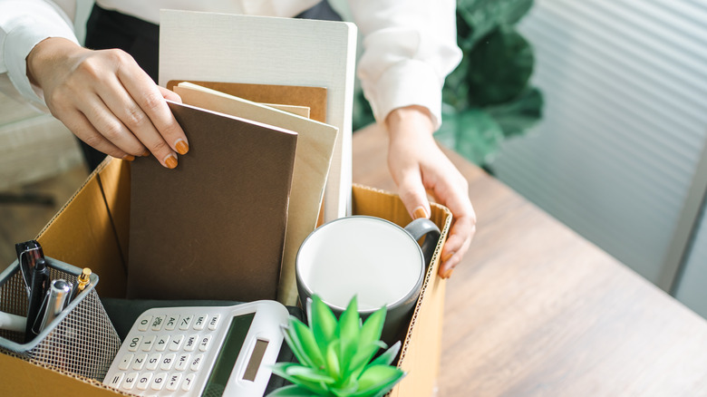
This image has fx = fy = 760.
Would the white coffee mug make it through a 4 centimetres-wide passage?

no

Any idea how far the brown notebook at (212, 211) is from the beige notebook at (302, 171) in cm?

approx 8.1 centimetres

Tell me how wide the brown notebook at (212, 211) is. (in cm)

Just about 13.7 centimetres.

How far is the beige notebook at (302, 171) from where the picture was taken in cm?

It's roughly 59.7 centimetres from the lens.

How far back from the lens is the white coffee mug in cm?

It's 60.7 centimetres away.

